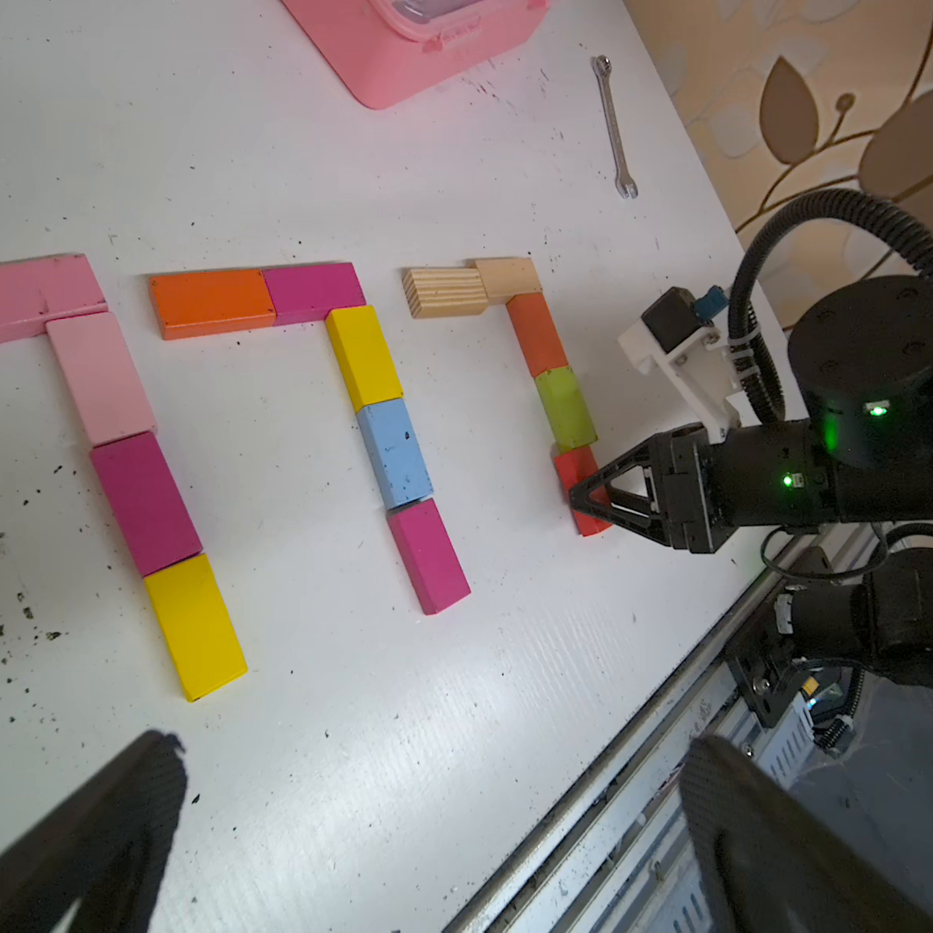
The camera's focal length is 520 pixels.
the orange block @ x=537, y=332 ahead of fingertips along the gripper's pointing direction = 34.6cm
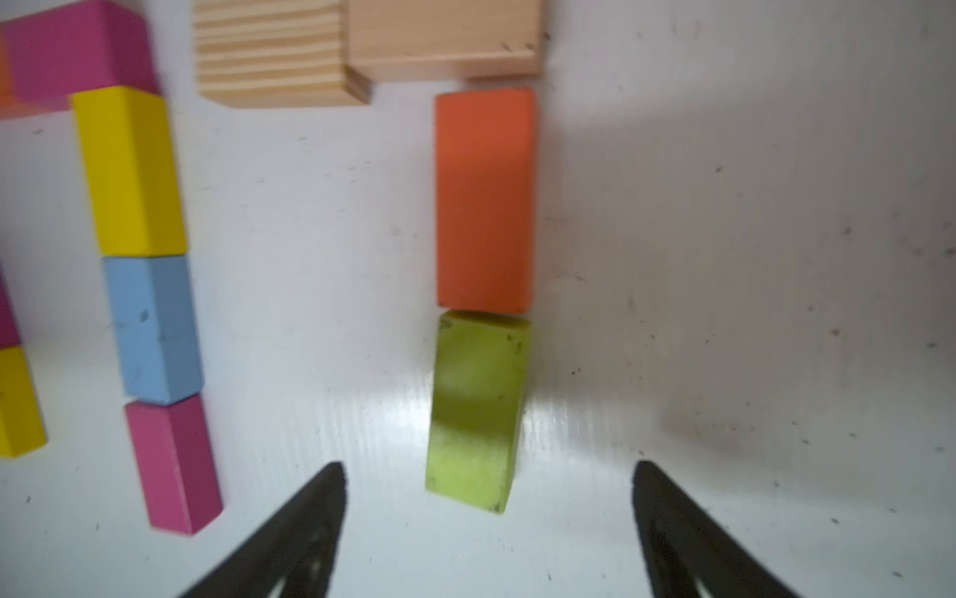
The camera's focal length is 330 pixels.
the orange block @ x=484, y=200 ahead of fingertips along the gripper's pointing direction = 4.2cm
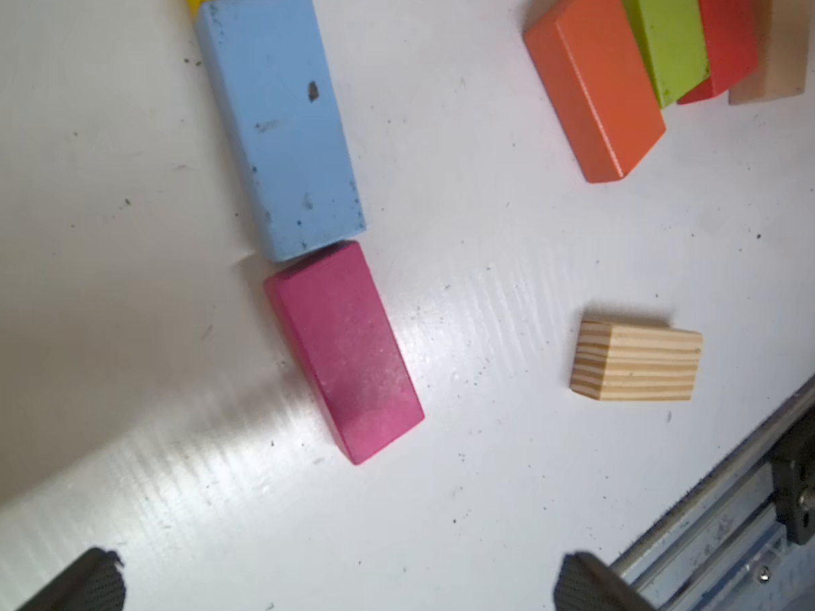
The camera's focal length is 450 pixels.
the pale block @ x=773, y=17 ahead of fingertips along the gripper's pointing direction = 15.4cm
